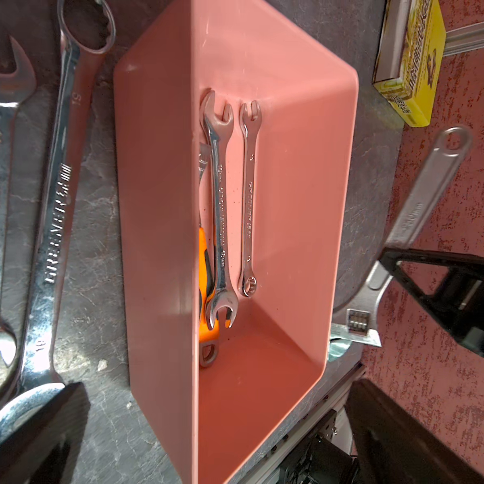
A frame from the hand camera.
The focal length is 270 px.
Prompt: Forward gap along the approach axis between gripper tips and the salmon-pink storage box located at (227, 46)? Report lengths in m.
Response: 0.118

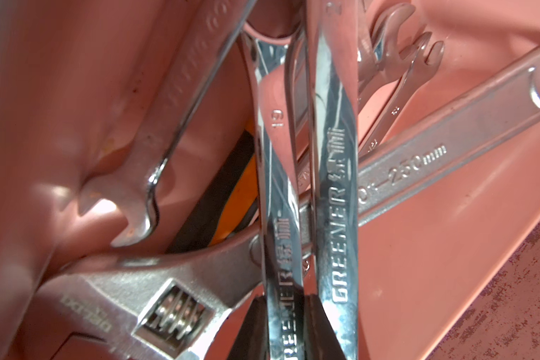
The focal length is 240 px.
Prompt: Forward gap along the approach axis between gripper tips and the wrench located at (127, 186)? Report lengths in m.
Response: 0.013

